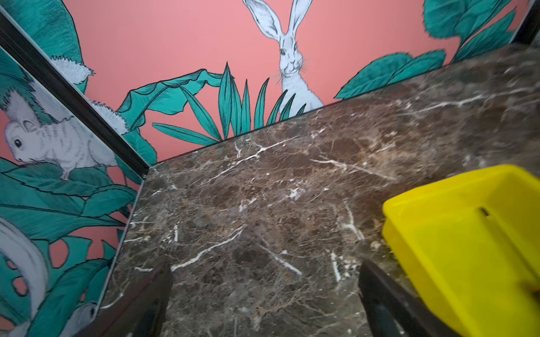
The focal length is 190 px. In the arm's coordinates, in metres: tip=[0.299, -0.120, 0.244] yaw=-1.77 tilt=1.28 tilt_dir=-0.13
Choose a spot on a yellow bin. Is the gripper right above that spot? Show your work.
Yellow bin: at (438, 188)
Spot straight below the gripper: (307, 335)
Gap right in the picture ≈ 0.205 m
Gap up in the picture ≈ 0.126 m
Picture right, in the arm's axes = (cos(yaw), sin(yaw)) = (cos(-1.77), sin(-1.77)) = (-0.198, -0.980)
Picture up, in the arm's axes = (-sin(yaw), cos(yaw)) = (0.980, -0.198)
Move = gap right × picture right + gap up × picture up = 0.205 × (-0.198, -0.980) + 0.126 × (0.980, -0.198) = (0.083, -0.226) m
Goal = tip + move = (0.299, -0.120) + (0.083, -0.226) = (0.382, -0.346) m
Length of the move = √(0.083² + (-0.226)²) = 0.241 m
Lined up (within 0.02 m)? 0.241 ≥ 0.02, so no
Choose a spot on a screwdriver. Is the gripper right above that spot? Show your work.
Screwdriver: at (484, 211)
Spot straight below the gripper: (307, 335)
Gap right in the picture ≈ 0.287 m
Gap up in the picture ≈ 0.120 m
Picture right, in the arm's axes = (cos(yaw), sin(yaw)) = (cos(-1.77), sin(-1.77)) = (-0.198, -0.980)
Picture up, in the arm's axes = (-sin(yaw), cos(yaw)) = (0.980, -0.198)
Move = gap right × picture right + gap up × picture up = 0.287 × (-0.198, -0.980) + 0.120 × (0.980, -0.198) = (0.061, -0.305) m
Goal = tip + move = (0.299, -0.120) + (0.061, -0.305) = (0.360, -0.425) m
Length of the move = √(0.061² + (-0.305)²) = 0.311 m
Lined up (within 0.02 m)? 0.311 ≥ 0.02, so no
